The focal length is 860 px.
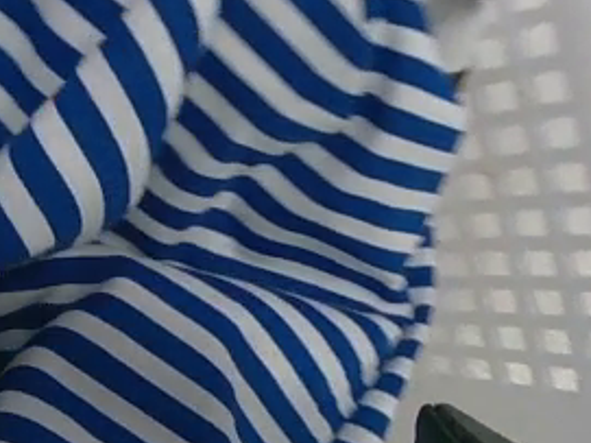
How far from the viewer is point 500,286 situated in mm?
229

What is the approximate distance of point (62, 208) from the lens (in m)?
0.122

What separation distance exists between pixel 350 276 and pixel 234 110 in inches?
1.55

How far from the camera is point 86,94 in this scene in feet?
0.404

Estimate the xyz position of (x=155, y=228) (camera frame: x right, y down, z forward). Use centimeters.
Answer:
(-2.5, 0.1, 15.0)

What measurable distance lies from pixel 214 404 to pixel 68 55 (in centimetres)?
5.7

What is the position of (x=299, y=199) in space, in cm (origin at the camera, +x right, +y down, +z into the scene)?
(0.1, -0.4, 16.0)

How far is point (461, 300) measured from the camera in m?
0.241

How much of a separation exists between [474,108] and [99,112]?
0.383 feet

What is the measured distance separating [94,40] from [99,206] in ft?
0.079

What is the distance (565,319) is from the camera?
21.6cm

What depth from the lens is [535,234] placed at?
215 millimetres

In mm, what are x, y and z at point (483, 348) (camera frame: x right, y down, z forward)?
(51, 35, 240)

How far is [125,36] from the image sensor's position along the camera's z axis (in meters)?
0.126

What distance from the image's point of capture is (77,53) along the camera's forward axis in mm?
126

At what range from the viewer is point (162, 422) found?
12.7 centimetres
